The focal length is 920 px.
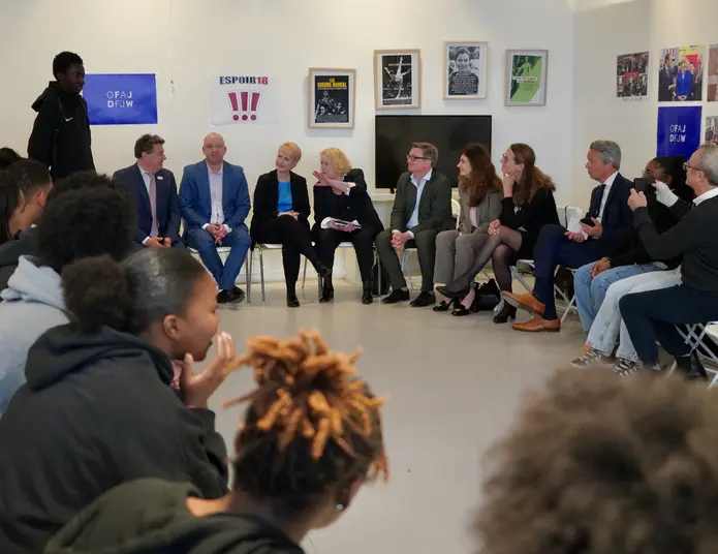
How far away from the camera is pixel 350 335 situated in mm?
6250

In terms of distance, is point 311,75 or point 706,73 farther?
point 311,75

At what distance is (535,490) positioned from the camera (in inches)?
26.7

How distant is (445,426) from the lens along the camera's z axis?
4367 millimetres

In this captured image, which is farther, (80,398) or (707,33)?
(707,33)

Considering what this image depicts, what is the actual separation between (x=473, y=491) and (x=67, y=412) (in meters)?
2.18

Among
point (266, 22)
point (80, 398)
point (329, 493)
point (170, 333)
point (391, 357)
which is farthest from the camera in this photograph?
point (266, 22)

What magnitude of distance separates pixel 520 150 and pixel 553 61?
2453 millimetres

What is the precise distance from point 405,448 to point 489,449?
3383 mm

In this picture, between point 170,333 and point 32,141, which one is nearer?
point 170,333

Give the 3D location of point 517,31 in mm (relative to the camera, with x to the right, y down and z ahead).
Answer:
(1497, -2323, 8711)

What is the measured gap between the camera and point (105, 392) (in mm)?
1768

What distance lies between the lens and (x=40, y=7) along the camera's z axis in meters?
7.75

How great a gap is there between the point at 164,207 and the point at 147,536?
6438 millimetres

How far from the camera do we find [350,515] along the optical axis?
3.42 meters

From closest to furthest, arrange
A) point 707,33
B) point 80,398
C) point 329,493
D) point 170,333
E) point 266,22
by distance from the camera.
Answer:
1. point 329,493
2. point 80,398
3. point 170,333
4. point 707,33
5. point 266,22

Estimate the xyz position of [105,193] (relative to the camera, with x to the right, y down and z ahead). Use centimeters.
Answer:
(-75, -25, 273)

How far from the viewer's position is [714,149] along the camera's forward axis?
190 inches

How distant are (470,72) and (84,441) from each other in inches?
292

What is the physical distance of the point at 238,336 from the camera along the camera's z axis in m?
6.22

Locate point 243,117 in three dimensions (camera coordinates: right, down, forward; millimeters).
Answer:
(-1038, -1431, 8250)

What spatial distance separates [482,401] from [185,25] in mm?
4846

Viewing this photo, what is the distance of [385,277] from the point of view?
25.7ft
